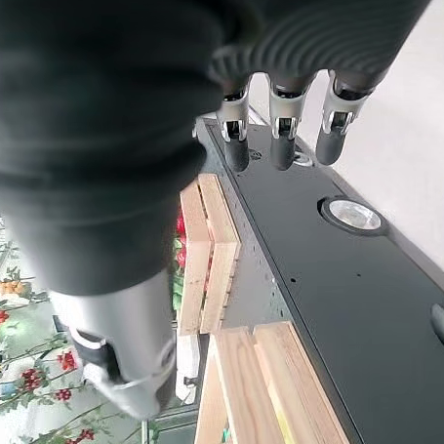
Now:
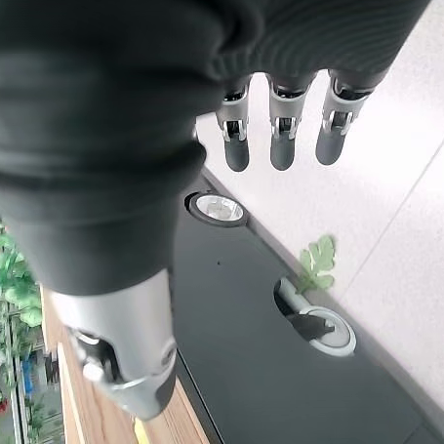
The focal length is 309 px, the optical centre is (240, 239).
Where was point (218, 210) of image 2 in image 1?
[352, 216]
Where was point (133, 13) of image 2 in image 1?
on the gripper
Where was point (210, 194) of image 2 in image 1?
[341, 199]
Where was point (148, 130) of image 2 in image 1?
on the gripper
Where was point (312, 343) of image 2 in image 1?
out of view
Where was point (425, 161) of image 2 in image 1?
out of view
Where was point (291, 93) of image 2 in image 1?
on the gripper
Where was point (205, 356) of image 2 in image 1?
[351, 381]
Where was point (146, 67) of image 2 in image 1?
on the gripper
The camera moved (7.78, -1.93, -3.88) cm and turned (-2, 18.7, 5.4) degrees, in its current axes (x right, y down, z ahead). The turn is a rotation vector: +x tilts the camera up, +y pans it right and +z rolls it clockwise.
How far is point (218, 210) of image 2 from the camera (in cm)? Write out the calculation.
Match in image 1: (352, 216)
Lens distortion: small
Without the rotation = (352, 216) rotated by (2, -18.7, -5.4) degrees = (244, 201)
Parallax in x = 244 - 218 = 26 px
Pixels from centre = 244 - 240 = 4 px
Depth = (focal length × move right - pixels from centre × move ahead) / parallax = (309 × 7.78 - 4 × (-3.88)) / 26 = (2404.02 - (-15.52)) / 26 = 2419.54 / 26 = 93.1 cm
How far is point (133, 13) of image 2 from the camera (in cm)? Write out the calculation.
Match in image 1: it moves with the camera, so can't triangulate
Depth ≈ 4.4 cm
